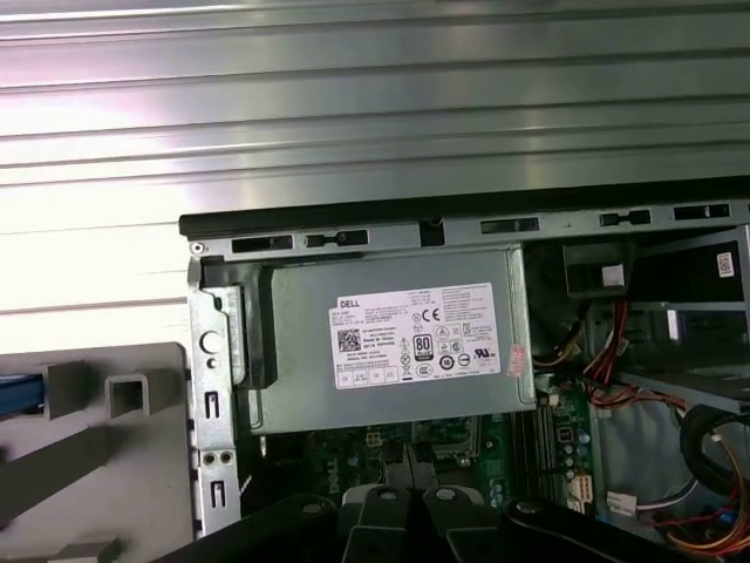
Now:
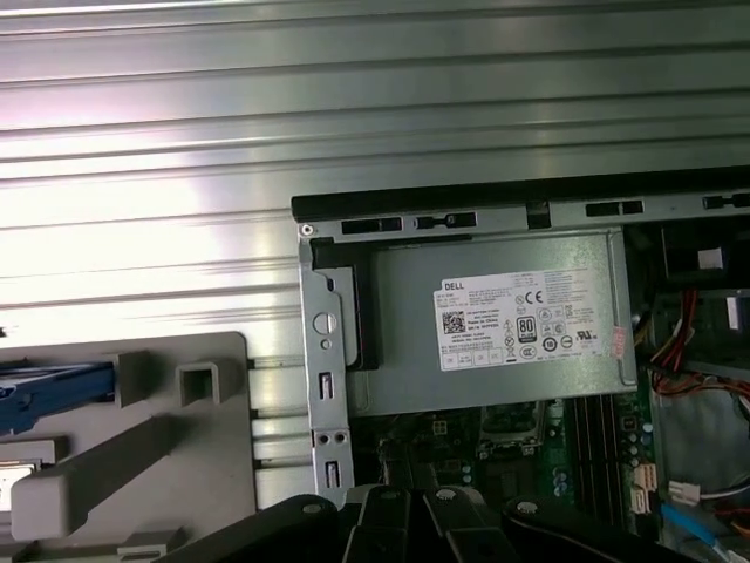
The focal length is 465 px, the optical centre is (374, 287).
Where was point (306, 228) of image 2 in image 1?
[196, 246]
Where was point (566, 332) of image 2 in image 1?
[464, 350]
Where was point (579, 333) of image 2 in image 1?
[477, 351]
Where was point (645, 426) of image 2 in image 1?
[581, 437]
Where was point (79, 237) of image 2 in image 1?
[17, 247]
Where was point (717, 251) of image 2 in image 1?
[619, 268]
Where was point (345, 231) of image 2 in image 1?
[235, 250]
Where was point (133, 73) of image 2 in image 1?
[71, 82]
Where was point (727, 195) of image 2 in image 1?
[623, 212]
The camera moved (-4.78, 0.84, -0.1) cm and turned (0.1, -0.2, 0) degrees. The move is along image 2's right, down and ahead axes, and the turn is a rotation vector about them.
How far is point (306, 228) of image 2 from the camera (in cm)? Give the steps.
Match in image 1: (196, 246)
Lens distortion: small
With the camera's turn undone = (196, 246) rotated by (-0.1, 0.2, 0) degrees = (198, 247)
Shift in x = 198 - 306 = -108 px
Pixels from centre = 198 - 374 = -176 px
Depth = (focal length * move right - pixels from centre * move ahead) / shift = (465 * (-4.78) - (-176) * (-0.1)) / (-108) = (-2222.7 - 17.6) / (-108) = -2240.3 / (-108) = 20.7 cm
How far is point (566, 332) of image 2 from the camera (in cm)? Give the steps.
Match in image 1: (464, 350)
Lens distortion: small
With the camera's turn undone = (464, 350) rotated by (-0.1, 0.2, 0) degrees = (466, 351)
Shift in x = 466 - 566 = -100 px
Pixels from centre = 466 - 374 = 92 px
Depth = (focal length * move right - pixels from centre * move ahead) / shift = (465 * (-4.78) - 92 * (-0.1)) / (-100) = (-2222.7 - (-9.2)) / (-100) = -2213.5 / (-100) = 22.1 cm
